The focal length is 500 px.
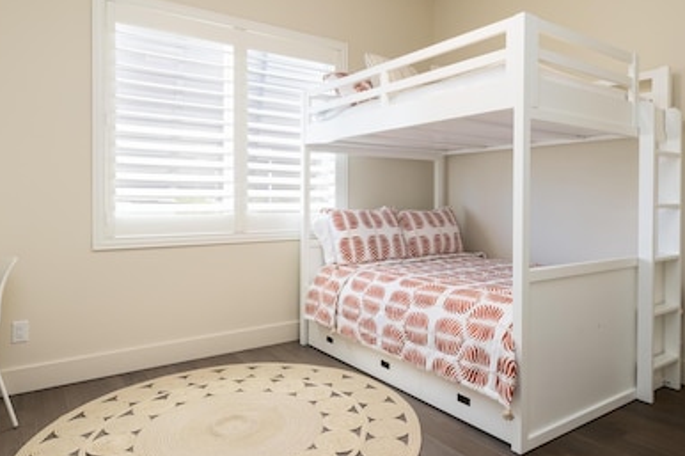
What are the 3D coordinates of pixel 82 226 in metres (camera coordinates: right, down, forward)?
(-1.37, -0.02, 2.72)

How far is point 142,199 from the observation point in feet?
9.43

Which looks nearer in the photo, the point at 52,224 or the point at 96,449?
the point at 96,449

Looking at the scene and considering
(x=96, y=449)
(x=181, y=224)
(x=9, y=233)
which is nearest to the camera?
(x=96, y=449)

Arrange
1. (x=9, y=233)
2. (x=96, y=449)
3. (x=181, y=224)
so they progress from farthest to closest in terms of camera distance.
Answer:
(x=181, y=224) → (x=9, y=233) → (x=96, y=449)

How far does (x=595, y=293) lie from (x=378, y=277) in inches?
42.7

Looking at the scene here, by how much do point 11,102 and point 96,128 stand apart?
0.38 meters

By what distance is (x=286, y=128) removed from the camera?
333cm

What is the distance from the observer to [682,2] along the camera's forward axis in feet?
8.23

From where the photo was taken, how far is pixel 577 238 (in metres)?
3.09

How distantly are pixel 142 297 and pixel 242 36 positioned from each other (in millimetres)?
1682

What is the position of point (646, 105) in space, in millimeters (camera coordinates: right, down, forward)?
(1523, -616, 2361)

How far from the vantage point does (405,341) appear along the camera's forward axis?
241 centimetres

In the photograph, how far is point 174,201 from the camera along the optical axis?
297cm

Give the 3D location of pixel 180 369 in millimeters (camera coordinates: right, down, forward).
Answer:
(-895, 775, 2906)

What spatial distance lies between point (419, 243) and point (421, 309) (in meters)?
1.12

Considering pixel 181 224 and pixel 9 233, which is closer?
pixel 9 233

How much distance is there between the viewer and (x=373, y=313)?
2.63 meters

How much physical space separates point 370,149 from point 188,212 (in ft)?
4.08

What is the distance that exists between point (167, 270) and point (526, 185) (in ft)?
6.79

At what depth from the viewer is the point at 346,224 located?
3237mm

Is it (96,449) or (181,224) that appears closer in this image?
(96,449)

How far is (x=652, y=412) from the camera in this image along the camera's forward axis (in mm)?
2314
